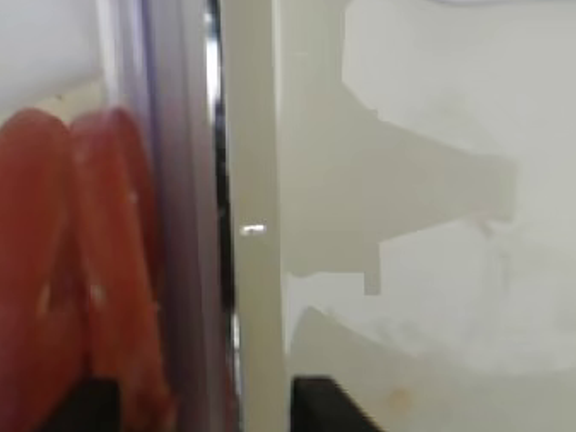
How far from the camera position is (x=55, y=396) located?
0.116 m

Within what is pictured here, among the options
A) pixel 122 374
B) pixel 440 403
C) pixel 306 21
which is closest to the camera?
pixel 122 374

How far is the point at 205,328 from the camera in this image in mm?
172

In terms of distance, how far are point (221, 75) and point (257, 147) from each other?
1.5cm

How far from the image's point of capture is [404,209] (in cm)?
16.6

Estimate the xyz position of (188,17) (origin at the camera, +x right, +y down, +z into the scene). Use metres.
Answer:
(-0.019, -0.037, 0.156)

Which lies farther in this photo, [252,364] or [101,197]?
[252,364]

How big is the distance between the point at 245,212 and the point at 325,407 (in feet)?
0.218

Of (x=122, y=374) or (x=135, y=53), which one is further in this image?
(x=135, y=53)

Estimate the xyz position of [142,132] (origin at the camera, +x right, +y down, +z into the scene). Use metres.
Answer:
(-0.028, -0.016, 0.162)

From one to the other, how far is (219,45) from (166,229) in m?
0.038

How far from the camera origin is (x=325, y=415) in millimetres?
103

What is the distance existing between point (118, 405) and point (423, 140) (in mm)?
81

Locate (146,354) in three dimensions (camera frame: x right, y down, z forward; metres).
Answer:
(-0.020, 0.020, 0.116)

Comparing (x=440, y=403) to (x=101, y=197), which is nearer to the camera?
(x=101, y=197)

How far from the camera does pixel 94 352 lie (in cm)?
12.0

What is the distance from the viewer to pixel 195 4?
0.156 m

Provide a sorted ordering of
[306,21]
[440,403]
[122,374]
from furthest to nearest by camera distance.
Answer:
[440,403]
[306,21]
[122,374]

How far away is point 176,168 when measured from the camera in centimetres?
16.4

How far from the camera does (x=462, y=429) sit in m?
0.179

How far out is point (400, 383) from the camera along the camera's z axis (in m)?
0.176

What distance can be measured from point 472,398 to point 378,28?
7.8cm

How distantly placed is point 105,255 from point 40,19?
6.2cm
